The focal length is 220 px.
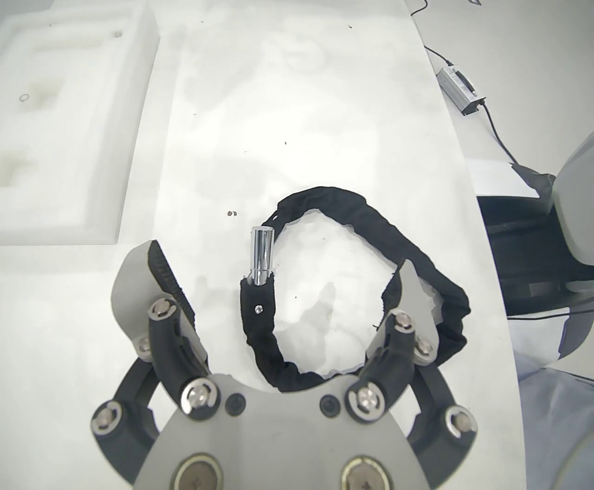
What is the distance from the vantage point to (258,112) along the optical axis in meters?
0.261

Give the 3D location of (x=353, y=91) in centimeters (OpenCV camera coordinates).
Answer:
(9.1, -20.7, 28.4)

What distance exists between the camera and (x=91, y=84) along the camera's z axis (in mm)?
213

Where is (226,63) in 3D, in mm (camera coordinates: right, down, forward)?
(-75, -241, 277)

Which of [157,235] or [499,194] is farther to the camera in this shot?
[499,194]

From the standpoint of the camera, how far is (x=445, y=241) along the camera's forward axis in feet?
0.782

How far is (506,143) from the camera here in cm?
110.9

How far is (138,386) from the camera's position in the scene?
0.073 m

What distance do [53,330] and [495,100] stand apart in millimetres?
2000

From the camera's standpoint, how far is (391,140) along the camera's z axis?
0.880 ft

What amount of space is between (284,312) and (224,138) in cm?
19.9

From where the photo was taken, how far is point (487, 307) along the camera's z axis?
0.223m

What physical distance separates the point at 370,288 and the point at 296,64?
302 mm

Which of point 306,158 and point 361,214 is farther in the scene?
point 306,158

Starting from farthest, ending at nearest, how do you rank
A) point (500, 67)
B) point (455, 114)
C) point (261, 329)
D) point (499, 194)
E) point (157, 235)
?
point (500, 67)
point (455, 114)
point (499, 194)
point (157, 235)
point (261, 329)

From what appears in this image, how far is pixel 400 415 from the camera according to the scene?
7.42 inches

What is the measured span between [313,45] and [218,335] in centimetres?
39.2
